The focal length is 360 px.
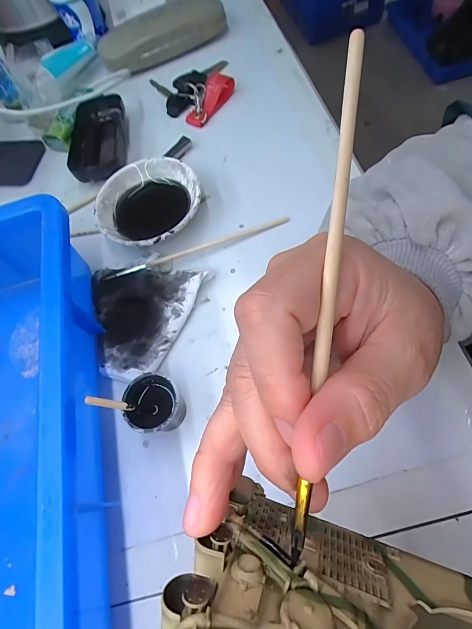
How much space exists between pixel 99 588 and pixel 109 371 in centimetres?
13.3

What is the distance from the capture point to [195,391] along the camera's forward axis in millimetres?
263

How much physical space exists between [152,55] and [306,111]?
20.4 cm

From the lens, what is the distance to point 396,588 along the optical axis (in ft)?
0.38

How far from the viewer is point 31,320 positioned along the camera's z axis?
299 mm

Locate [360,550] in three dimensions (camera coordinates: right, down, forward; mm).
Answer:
(43, 83, 126)

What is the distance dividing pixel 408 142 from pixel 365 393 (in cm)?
24.4

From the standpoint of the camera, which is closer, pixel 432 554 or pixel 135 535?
pixel 432 554

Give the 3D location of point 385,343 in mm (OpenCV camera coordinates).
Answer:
(49, 9, 118)

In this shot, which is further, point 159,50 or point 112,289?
point 159,50

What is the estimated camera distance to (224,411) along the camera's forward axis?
0.13 m

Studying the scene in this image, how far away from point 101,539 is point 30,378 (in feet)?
0.43

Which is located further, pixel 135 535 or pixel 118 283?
pixel 118 283

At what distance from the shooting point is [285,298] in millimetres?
98

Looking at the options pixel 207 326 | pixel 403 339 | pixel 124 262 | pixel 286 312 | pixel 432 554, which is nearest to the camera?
pixel 286 312

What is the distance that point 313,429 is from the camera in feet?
0.29

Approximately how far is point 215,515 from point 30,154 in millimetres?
439

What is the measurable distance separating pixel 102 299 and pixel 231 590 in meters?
0.23

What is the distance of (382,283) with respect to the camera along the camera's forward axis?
0.12 m

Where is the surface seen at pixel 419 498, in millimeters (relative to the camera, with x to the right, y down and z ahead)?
(109, 109, 215)

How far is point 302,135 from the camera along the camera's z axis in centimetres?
37.4

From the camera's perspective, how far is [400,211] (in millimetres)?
181

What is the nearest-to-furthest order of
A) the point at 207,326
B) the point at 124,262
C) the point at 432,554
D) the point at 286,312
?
the point at 286,312 → the point at 432,554 → the point at 207,326 → the point at 124,262
